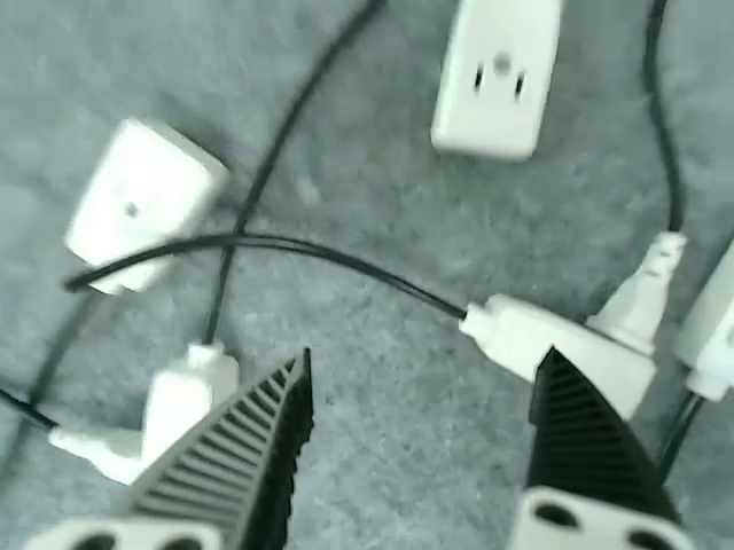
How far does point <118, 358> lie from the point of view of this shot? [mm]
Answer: 192 mm
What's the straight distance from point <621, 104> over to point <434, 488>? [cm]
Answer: 14.9 cm
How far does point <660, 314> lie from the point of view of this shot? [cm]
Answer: 15.9 cm
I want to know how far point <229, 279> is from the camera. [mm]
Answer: 183 mm
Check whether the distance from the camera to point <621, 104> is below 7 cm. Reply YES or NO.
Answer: NO
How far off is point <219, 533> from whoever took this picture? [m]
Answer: 0.072 m
